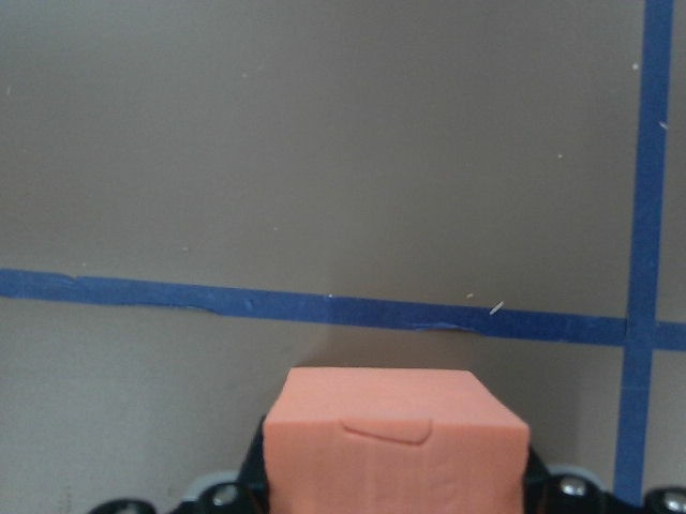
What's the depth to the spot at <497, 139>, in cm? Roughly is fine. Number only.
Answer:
17
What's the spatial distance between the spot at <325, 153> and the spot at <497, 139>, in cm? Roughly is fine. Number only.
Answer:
6
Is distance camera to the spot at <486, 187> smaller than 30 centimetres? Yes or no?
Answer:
Yes
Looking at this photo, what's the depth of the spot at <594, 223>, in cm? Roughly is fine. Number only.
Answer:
17
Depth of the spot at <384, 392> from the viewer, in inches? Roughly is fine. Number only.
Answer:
5
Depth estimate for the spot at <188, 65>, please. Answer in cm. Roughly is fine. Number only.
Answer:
17
